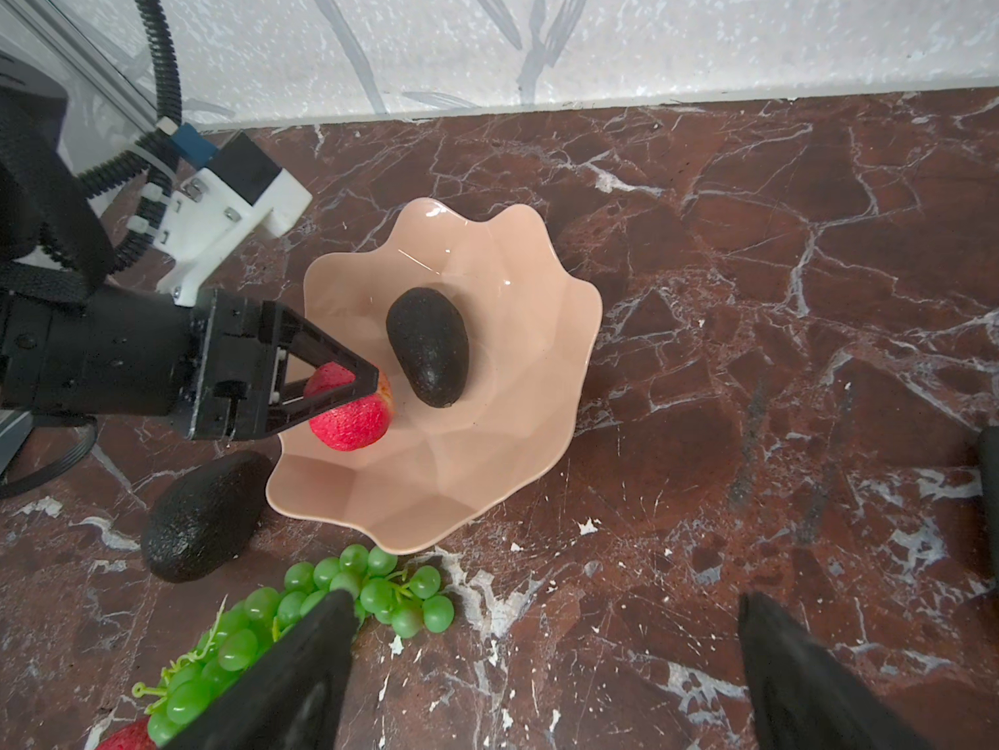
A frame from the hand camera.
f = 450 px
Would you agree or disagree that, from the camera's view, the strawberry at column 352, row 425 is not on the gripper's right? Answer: Agree.
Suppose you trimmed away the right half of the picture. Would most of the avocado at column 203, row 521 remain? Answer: Yes.
